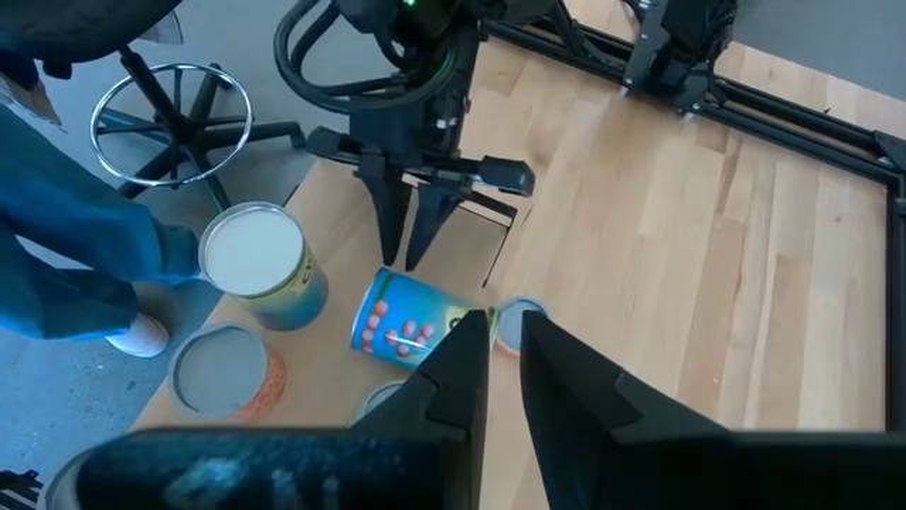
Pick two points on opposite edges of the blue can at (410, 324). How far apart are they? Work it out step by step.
Real size ≈ 6.1 cm
Opposite edges: (396, 363), (426, 285)
Size in pixels = √((426 - 396)² + (363 - 285)²) = 84 px
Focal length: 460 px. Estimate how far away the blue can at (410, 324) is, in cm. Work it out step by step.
Distance = focal length · real size / size in pixels = 460 · 6.1 / 84 = 33.4 cm
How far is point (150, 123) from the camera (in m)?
1.351
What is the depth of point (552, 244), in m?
0.601
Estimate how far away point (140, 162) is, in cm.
138.5
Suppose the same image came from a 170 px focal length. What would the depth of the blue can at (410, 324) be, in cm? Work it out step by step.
Distance = focal length · real size / size in pixels = 170 · 6.1 / 84 = 12.3 cm
